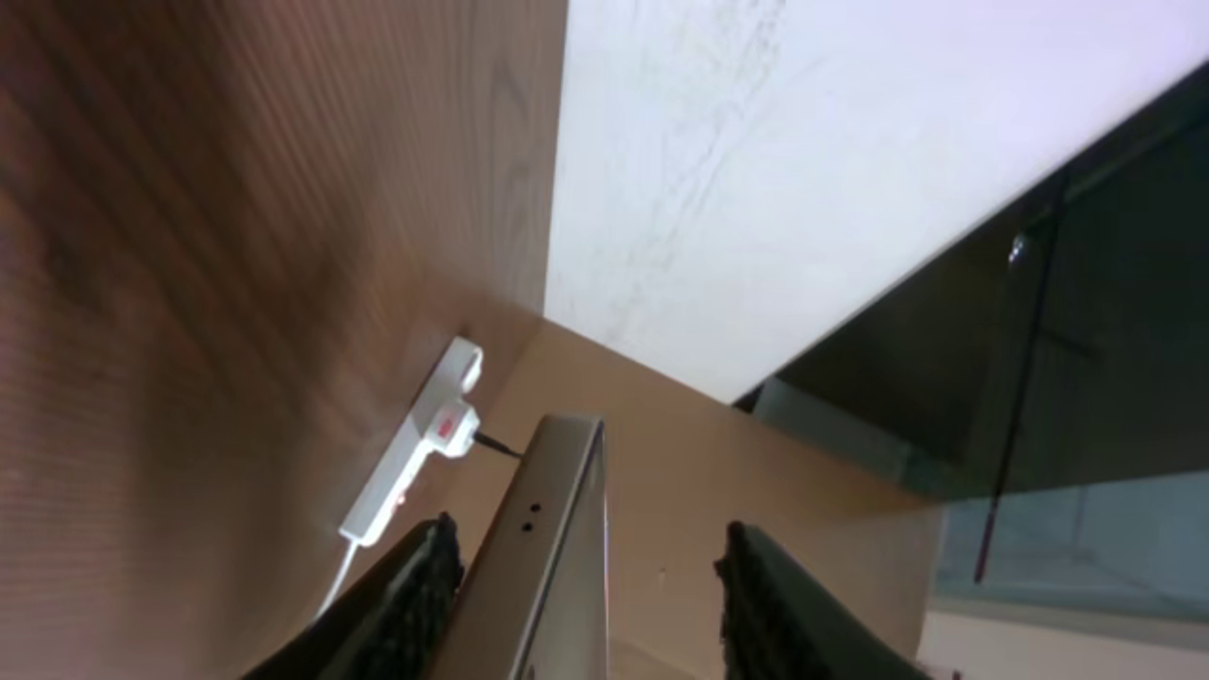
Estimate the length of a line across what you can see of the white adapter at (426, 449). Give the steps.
Real span ≈ 20.2 cm
Endpoints: (370, 544), (482, 356)
Apparent span = √((482 − 370)² + (544 − 356)²) = 219 px
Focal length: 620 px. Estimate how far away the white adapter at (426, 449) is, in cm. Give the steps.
Distance = focal length × real span ÷ apparent span = 620 × 20.2 ÷ 219 = 57.2 cm
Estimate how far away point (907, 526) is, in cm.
99.6
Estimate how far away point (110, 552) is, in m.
0.258
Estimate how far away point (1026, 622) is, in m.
1.674
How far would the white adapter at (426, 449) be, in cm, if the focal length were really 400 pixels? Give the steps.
Distance = focal length × real span ÷ apparent span = 400 × 20.2 ÷ 219 = 36.9 cm
